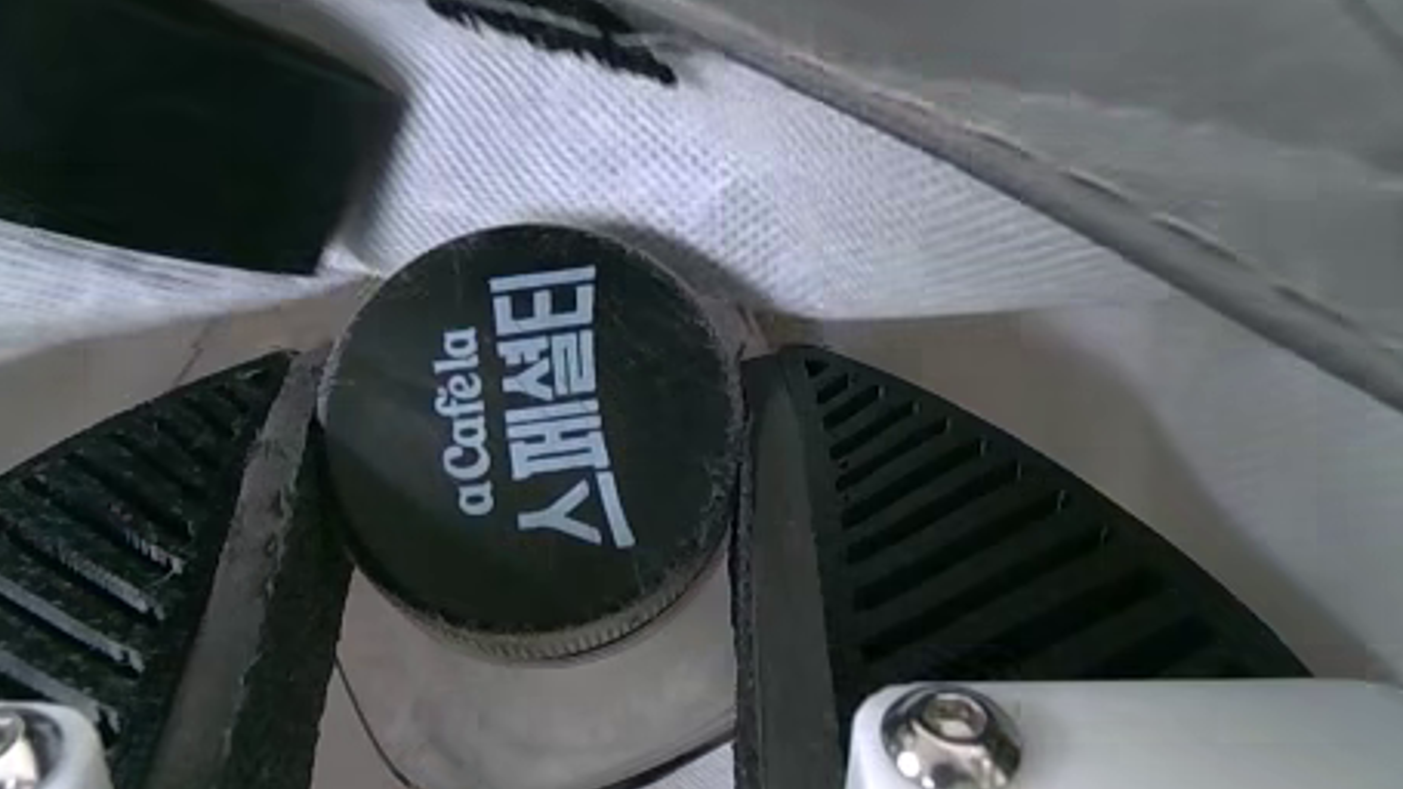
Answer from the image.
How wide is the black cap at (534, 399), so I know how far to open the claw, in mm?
36mm.

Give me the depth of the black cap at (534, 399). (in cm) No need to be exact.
11cm.

